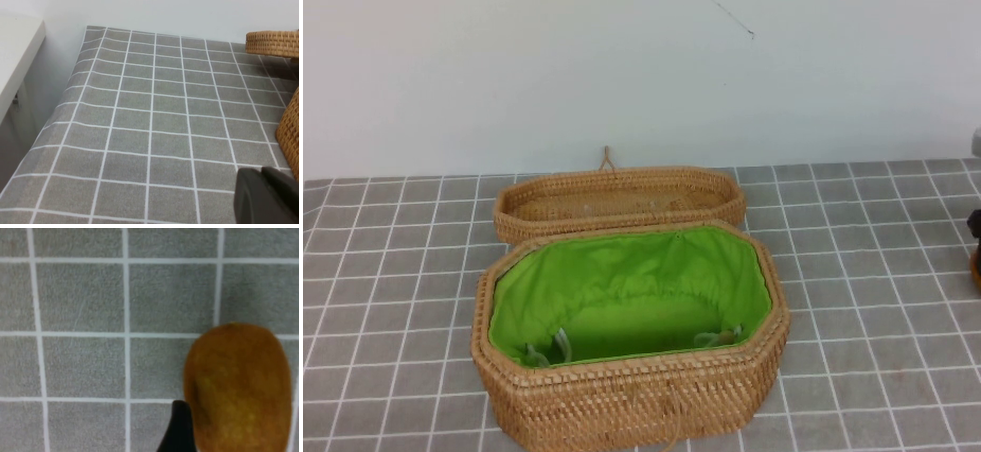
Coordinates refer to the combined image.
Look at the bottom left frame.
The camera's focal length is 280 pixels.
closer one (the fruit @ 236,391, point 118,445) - The fruit @ 236,391
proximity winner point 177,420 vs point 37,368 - Point 177,420
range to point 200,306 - 173 millimeters
